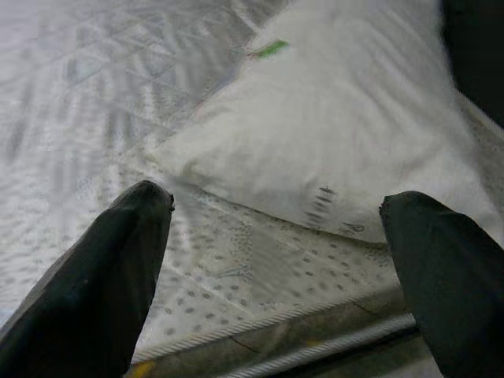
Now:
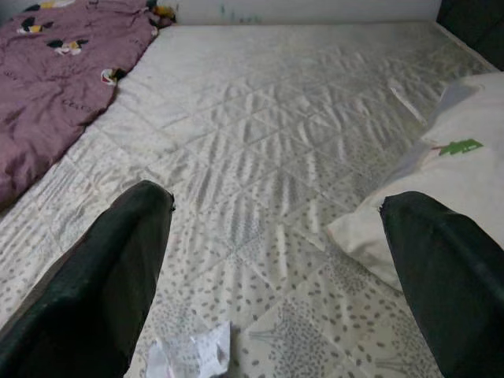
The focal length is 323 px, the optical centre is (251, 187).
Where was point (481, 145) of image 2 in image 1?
[288, 44]
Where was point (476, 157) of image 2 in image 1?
[283, 56]
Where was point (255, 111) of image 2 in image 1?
[82, 45]
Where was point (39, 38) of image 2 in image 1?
out of view
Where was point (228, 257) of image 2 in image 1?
[51, 211]
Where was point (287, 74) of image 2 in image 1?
[121, 1]
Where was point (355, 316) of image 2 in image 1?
[195, 238]
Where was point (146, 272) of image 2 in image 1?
on the gripper
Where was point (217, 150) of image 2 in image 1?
[33, 96]
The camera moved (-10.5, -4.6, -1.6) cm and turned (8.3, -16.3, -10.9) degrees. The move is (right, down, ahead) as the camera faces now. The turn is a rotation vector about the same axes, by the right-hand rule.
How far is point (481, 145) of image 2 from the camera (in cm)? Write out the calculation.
In image 1: (288, 44)
Lens distortion: small
Corrected for the turn = (288, 44) rotated by (-8.3, 16.3, 10.9) degrees = (406, 106)
Parallax in x = 406 - 481 = -75 px
Pixels from centre = 406 - 251 = 155 px
Depth = (focal length * move right - pixels from centre * move ahead) / parallax = (323 * (-10.5) - 155 * (-1.6)) / (-75) = (-3391.5 - (-248)) / (-75) = -3143.5 / (-75) = 41.9 cm
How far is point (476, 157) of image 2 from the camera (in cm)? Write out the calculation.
In image 1: (283, 56)
Lens distortion: small
Corrected for the turn = (283, 56) rotated by (-8.3, 16.3, 10.9) degrees = (398, 117)
Parallax in x = 398 - 476 = -78 px
Pixels from centre = 398 - 251 = 147 px
Depth = (focal length * move right - pixels from centre * move ahead) / parallax = (323 * (-10.5) - 147 * (-1.6)) / (-78) = (-3391.5 - (-235.2)) / (-78) = -3156.3 / (-78) = 40.5 cm
